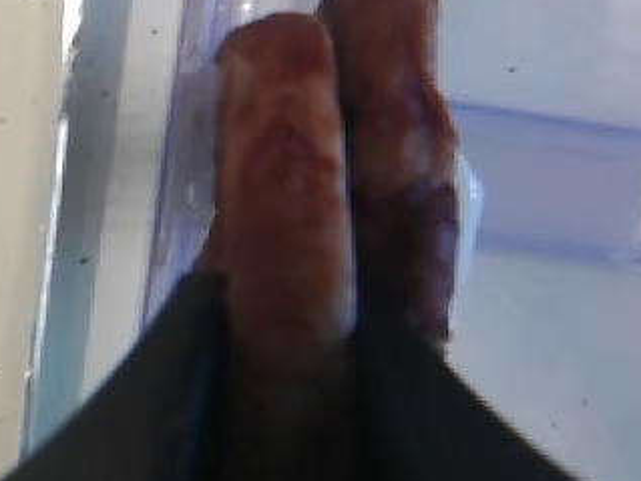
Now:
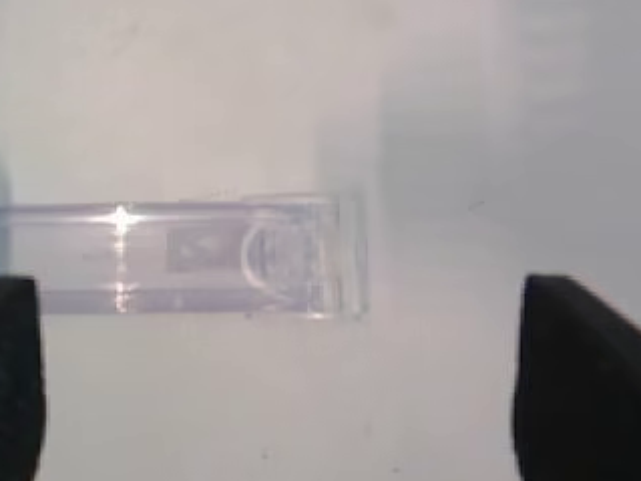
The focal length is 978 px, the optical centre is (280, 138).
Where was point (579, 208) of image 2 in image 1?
out of view
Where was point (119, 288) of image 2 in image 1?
out of view
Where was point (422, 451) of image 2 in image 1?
out of view
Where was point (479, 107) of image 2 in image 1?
out of view
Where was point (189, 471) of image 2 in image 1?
out of view
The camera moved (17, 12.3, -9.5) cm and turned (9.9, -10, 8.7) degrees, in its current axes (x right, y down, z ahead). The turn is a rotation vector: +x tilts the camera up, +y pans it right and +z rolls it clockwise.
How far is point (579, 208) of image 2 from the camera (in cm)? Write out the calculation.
Same point in image 1: out of view, so can't triangulate
Estimated depth ≈ 29.7 cm
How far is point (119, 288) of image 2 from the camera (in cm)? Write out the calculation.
Same point in image 1: out of view, so can't triangulate
Estimated depth ≈ 31.1 cm
